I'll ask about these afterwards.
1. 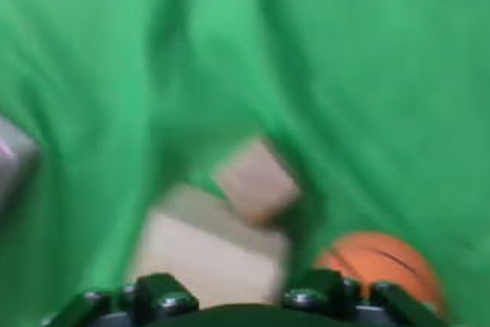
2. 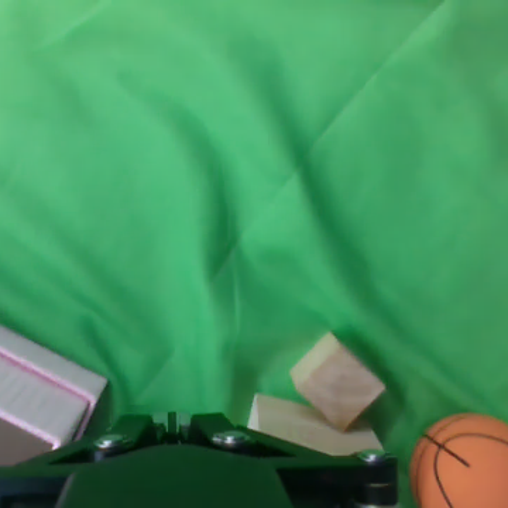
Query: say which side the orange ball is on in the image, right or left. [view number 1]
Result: right
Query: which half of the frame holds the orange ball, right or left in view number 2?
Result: right
